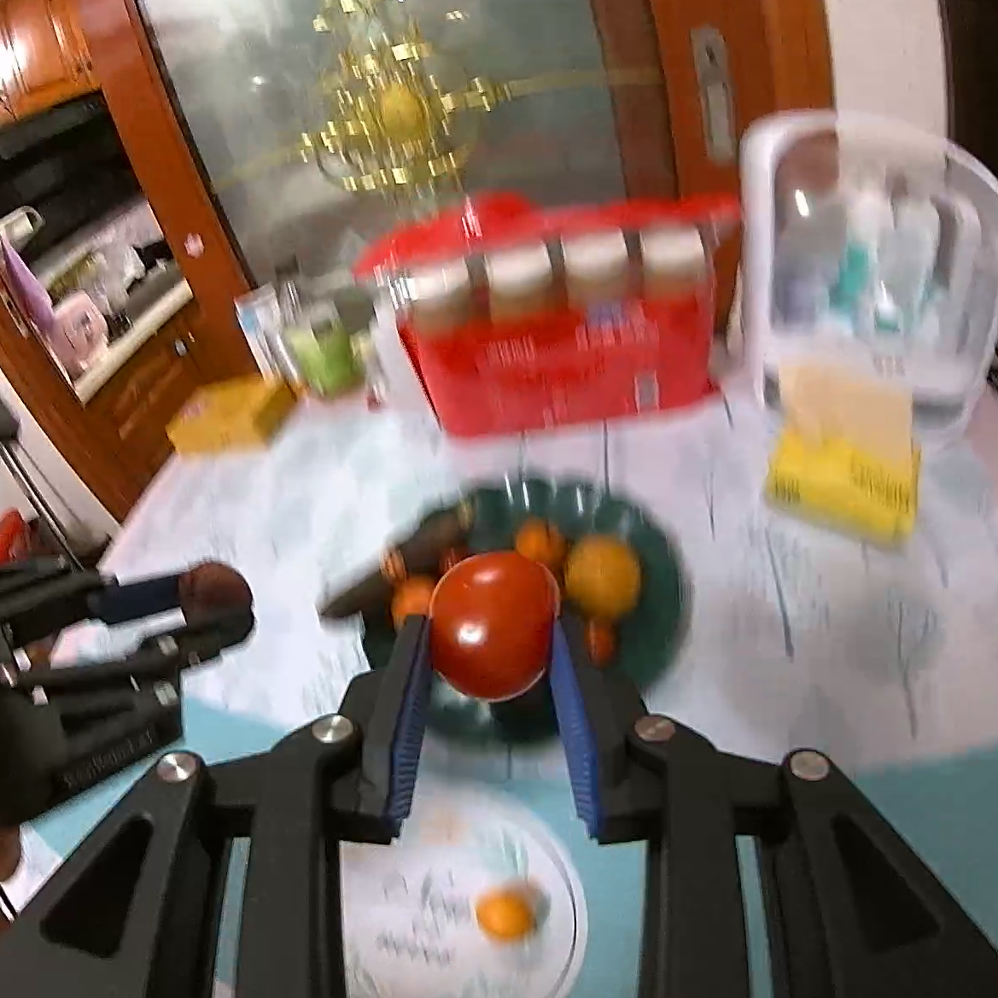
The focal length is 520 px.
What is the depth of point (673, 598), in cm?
34.6
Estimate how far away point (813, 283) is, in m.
0.418
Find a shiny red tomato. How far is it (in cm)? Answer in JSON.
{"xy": [494, 625], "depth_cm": 11.3}
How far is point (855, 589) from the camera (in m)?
0.329
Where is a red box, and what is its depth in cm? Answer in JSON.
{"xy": [557, 367], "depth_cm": 45.8}
